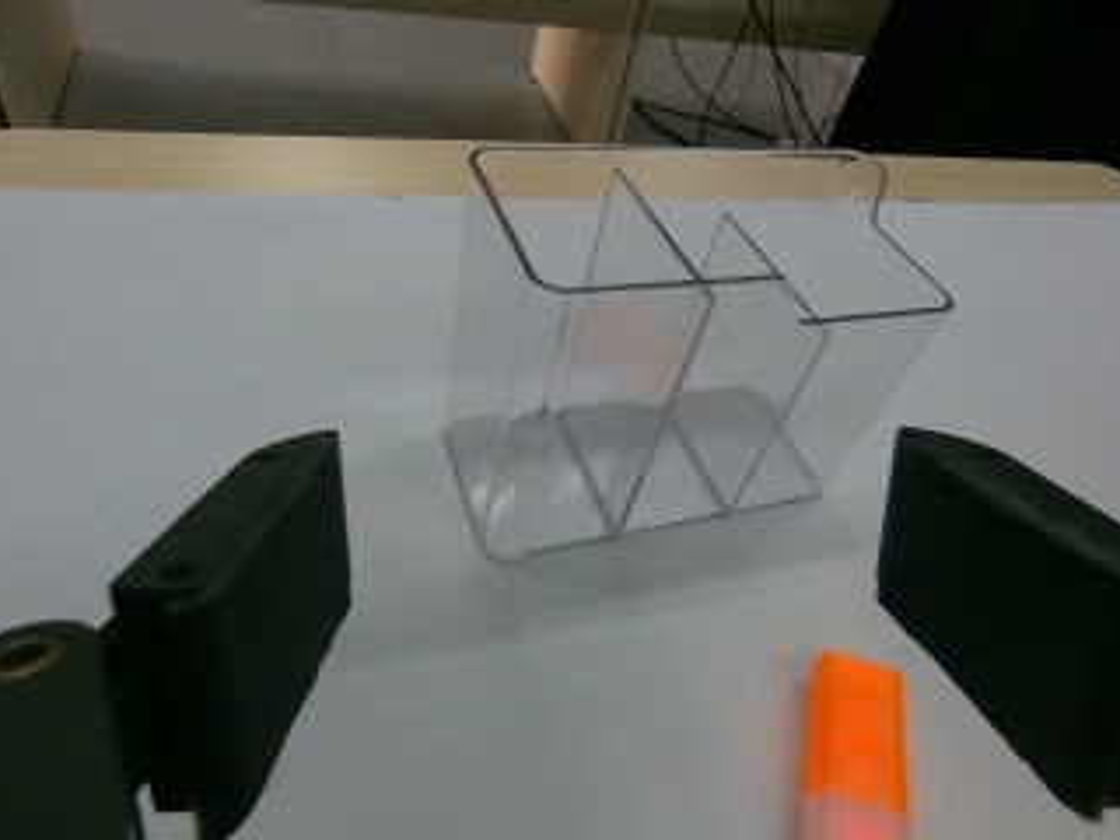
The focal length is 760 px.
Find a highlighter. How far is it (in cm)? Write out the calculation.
Location: (862, 736)
Edge pixels: (799, 745), (904, 745)
Size in pixels = 904 - 799 = 105 px
Physical size: about 2.7 cm
Distance = focal length * physical size / size in pixels = 760 * 2.7 / 105 = 19.5 cm
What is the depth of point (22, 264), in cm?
28.5
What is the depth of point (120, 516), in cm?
21.9
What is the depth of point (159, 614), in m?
0.061
